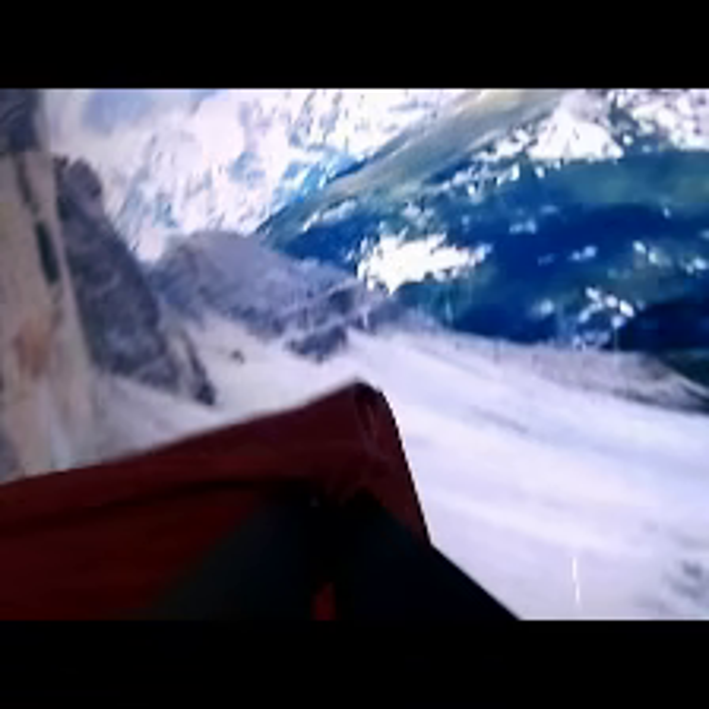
1. How far does the camera sit from the spot at pixel (207,118)? Tell me briefly.
About 0.346 m from the camera.
2. Tell me the distance from the viewpoint to the spot at pixel (219,368). Answer in a sentence.
The camera is 0.349 m from the spot at pixel (219,368).
3. What's the depth to the spot at pixel (425,118)? Answer in a sentence.
The spot at pixel (425,118) sits about 0.317 m away.
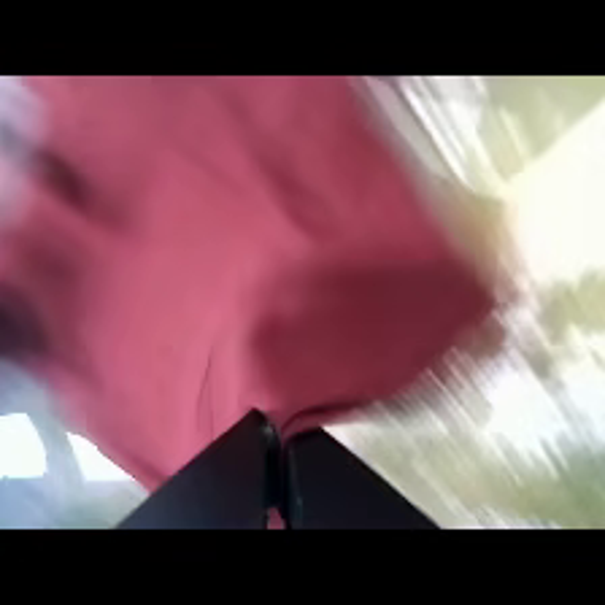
4. How far does the camera sit from the spot at pixel (309,476)? Tell me briefly.
About 0.117 m from the camera.
5. Tell me the distance from the viewpoint to the spot at pixel (455,109). Answer in a sentence.
The camera is 0.212 m from the spot at pixel (455,109).
6. What's the depth to the spot at pixel (571,433)? Answer in a sentence.
The spot at pixel (571,433) sits about 0.212 m away.
